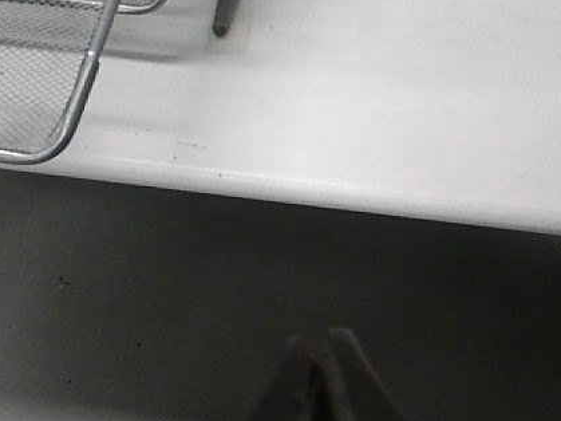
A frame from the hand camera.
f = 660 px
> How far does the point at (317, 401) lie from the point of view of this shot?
8.8 cm
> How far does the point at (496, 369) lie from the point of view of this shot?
108.6 cm
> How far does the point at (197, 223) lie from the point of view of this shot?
124.0 cm
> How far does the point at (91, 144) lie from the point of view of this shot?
43.4 cm
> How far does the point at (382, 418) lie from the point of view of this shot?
8.2 cm
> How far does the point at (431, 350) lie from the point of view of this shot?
110.9 cm
